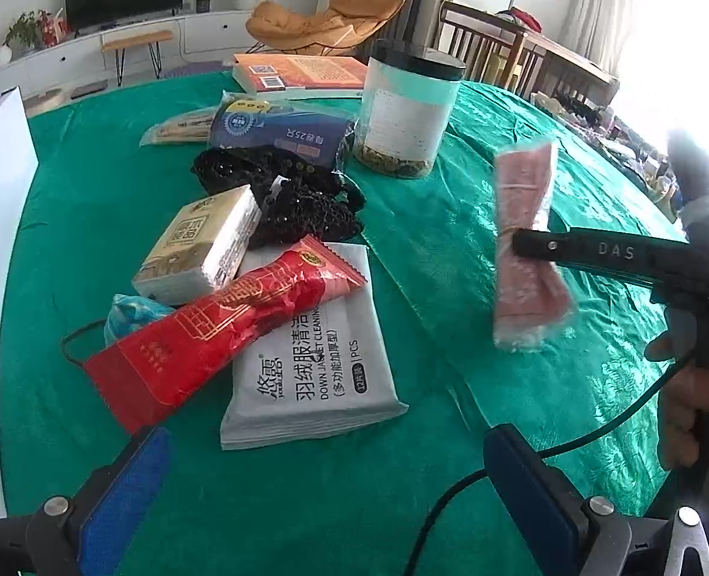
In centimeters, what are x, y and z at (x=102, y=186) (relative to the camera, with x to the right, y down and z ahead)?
(-22.0, -9.6, 26.1)

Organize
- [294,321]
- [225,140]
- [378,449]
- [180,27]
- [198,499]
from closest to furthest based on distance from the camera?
[198,499] < [378,449] < [294,321] < [225,140] < [180,27]

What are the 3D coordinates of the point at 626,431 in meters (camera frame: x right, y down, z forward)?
(0.197, 0.095, 0.194)

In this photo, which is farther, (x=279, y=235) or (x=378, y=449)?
(x=279, y=235)

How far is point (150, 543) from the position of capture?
0.363 feet

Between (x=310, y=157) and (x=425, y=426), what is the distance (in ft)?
0.679

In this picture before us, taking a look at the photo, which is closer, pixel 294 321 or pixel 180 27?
pixel 294 321

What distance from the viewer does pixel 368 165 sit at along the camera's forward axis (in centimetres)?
33.8

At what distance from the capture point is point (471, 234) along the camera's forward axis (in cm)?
29.8

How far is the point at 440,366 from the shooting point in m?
0.203

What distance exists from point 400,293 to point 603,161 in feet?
2.204

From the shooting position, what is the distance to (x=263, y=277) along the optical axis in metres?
0.159

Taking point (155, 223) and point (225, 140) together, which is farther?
point (225, 140)

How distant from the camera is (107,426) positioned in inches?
5.54

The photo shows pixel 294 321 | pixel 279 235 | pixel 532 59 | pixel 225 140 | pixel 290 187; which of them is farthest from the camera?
pixel 532 59

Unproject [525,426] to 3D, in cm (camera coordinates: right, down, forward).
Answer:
(10.1, 7.7, 18.6)

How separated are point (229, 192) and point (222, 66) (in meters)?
2.447

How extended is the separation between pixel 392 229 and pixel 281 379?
0.158m

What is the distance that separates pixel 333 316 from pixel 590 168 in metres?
0.606

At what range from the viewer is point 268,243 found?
0.208 metres

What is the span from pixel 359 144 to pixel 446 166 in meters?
0.100

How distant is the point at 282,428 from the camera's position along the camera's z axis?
0.154m

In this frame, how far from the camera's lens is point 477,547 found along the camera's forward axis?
137 mm
